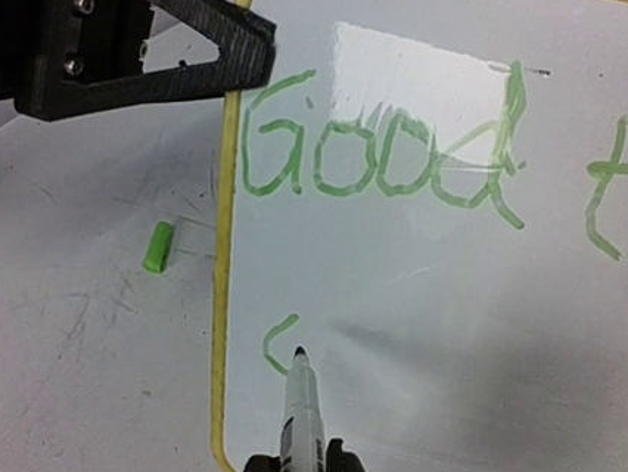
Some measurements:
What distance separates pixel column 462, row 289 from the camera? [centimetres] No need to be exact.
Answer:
about 15 cm
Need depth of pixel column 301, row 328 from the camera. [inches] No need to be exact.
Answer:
about 7 in
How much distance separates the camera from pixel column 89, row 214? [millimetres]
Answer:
about 392 mm
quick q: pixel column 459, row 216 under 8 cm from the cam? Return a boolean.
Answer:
false
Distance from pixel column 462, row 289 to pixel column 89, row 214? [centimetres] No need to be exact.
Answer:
about 34 cm
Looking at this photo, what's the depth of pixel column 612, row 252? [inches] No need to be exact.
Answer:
about 5 in
